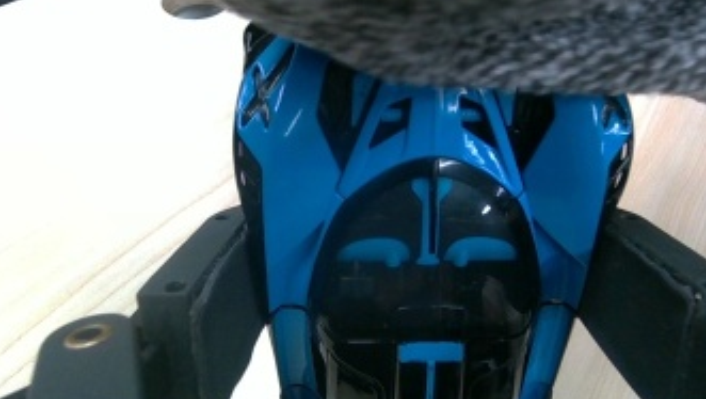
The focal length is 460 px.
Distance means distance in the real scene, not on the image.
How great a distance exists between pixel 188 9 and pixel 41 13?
9.9 centimetres

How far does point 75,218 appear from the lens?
0.791 feet

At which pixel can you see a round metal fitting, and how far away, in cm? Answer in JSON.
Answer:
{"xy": [193, 1], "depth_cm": 36.0}

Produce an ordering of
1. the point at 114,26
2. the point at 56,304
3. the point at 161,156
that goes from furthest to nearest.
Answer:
1. the point at 114,26
2. the point at 161,156
3. the point at 56,304

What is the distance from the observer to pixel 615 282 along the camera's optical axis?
0.237 ft

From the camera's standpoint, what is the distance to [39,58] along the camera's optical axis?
310mm

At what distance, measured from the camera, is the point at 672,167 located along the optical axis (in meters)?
0.288

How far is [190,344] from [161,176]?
216 millimetres

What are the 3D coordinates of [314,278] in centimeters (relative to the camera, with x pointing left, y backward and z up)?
(0.7, -8.0, -1.4)

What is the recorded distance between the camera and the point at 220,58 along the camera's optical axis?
0.321 meters

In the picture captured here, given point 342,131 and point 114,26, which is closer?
point 342,131

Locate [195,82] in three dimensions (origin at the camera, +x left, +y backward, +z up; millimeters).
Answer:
(102, -305, 76)

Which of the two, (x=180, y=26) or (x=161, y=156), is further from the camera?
(x=180, y=26)

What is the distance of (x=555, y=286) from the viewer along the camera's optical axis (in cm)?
7.9

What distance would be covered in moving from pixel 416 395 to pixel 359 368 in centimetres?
1.2

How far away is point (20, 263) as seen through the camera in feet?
0.739

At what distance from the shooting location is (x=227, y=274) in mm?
74

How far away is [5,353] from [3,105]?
0.521 feet
